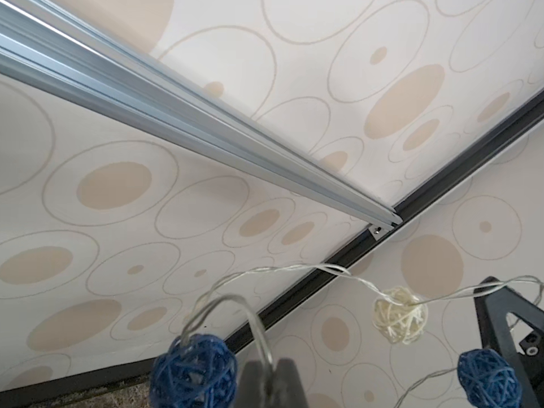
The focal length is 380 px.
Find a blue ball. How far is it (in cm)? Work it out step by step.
Location: (488, 381)
Opposite edges: (466, 392), (514, 372)
Apparent size = √((514 - 466)² + (392 - 372)²) = 52 px
Actual size ≈ 2.6 cm
Distance from the camera = focal length · actual size / apparent size = 380 · 2.6 / 52 = 19.0 cm
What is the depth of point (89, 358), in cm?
54.0
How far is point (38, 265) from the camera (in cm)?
33.9
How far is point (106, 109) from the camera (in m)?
0.200
